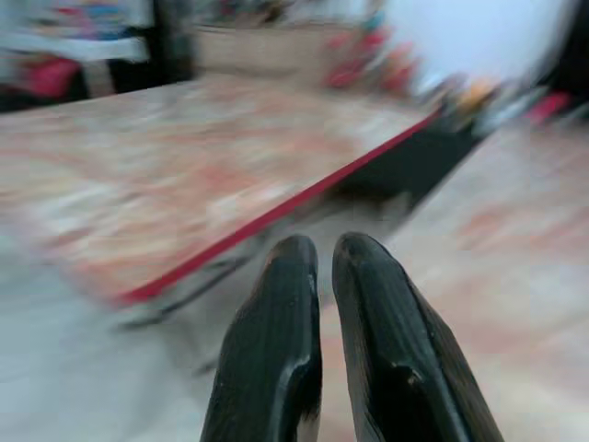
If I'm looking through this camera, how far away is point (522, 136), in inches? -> 35.4 in from the camera.
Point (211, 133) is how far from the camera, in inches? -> Close to 33.1 in.
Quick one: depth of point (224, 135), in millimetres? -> Maybe 834 mm.
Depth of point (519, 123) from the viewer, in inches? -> I'd estimate 38.4 in.
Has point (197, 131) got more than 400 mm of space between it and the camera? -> yes
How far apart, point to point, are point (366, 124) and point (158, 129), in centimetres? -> Around 47.9 cm, point to point.
